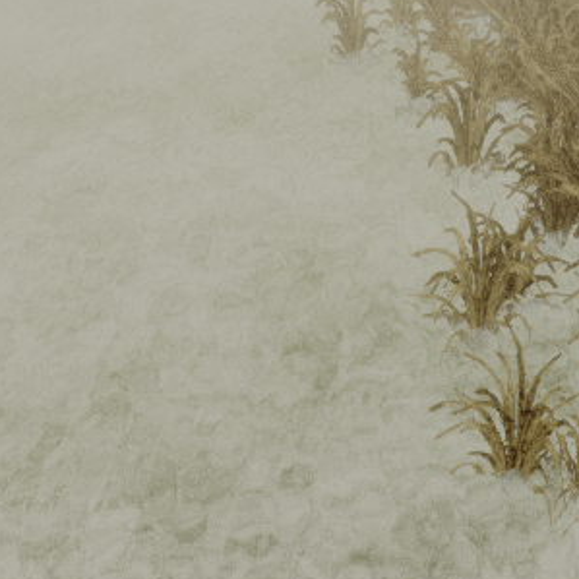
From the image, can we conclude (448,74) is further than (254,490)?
Yes

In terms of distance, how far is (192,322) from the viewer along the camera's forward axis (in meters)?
6.53

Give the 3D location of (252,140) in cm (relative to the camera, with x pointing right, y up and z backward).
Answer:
(-46, 206, -855)

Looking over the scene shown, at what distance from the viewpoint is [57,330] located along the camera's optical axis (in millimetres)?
6842

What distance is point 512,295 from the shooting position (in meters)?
4.68

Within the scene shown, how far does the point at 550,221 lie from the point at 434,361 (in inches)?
67.3

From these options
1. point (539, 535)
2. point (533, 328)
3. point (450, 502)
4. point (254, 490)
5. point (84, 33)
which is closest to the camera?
point (539, 535)

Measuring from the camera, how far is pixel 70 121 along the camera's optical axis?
9.72 m

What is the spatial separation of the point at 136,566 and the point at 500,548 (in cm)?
268

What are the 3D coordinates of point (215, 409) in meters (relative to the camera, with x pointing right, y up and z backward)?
(-0.60, -1.04, -5.78)

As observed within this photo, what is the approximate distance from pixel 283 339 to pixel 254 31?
6.90 meters

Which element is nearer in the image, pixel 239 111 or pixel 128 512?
pixel 128 512

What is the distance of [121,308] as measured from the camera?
22.5ft

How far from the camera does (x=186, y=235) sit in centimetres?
746

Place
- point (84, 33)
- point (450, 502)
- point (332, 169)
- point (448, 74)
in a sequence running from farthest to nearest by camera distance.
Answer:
point (84, 33)
point (448, 74)
point (332, 169)
point (450, 502)

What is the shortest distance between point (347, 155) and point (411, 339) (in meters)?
3.09

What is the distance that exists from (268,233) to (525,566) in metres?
4.32

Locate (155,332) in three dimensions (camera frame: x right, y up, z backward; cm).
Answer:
(-127, -39, -655)

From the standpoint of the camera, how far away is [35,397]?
20.7 ft

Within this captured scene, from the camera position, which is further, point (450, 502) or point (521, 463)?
point (450, 502)

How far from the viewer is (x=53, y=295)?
7.21 m

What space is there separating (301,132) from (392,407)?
4.48 meters

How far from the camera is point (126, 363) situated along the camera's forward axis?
636 centimetres
